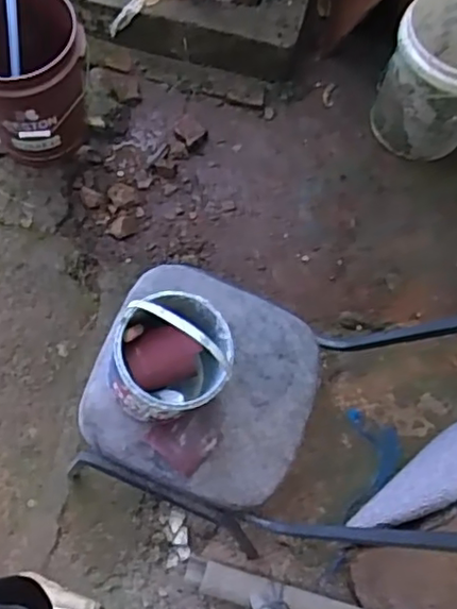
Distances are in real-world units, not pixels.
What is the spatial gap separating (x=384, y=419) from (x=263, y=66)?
1049 mm

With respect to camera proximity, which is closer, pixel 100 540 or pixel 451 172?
pixel 100 540

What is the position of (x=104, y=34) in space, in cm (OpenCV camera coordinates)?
(-37.3, -80.9, 195.0)

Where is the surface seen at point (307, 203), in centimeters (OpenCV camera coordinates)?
(21.4, -27.8, 185.1)

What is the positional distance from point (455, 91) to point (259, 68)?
1.882 feet

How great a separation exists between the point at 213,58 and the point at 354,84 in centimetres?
41.5

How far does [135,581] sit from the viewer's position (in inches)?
57.47

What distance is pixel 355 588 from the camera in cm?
143.6

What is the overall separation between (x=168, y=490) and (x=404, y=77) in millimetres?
1157

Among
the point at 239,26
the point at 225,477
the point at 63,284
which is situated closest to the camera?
the point at 225,477

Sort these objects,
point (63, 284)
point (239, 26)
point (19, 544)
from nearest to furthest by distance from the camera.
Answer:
point (19, 544), point (63, 284), point (239, 26)

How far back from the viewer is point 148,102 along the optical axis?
190.7 centimetres

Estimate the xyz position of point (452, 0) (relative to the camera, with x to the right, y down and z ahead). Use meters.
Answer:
(0.553, -0.758, 1.714)

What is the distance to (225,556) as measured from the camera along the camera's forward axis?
4.936ft

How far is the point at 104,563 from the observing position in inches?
57.58

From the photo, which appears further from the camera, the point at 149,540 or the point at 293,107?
the point at 293,107

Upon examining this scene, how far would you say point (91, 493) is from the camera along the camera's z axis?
1.507 m

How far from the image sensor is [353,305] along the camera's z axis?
1744 millimetres

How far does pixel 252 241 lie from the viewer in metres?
1.816

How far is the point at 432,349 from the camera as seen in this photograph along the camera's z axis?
1705 mm

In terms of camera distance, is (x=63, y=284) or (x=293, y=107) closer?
(x=63, y=284)

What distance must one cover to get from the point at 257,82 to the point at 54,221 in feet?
2.403

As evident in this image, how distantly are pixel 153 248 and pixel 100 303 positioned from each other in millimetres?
235
